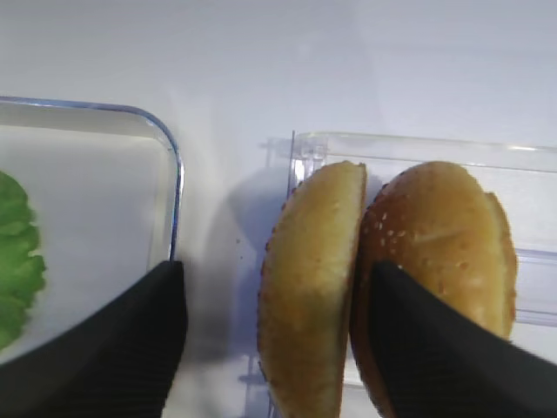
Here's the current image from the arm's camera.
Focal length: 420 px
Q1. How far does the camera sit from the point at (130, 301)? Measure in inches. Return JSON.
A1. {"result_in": 3.6}

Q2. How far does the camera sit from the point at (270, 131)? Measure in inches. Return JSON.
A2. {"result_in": 8.5}

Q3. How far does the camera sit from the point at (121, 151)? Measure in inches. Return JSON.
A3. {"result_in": 8.7}

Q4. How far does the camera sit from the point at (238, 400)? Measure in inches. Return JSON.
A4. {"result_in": 8.5}

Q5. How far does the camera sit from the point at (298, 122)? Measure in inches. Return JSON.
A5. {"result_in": 8.5}

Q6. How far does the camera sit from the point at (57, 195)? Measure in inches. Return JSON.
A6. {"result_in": 8.8}

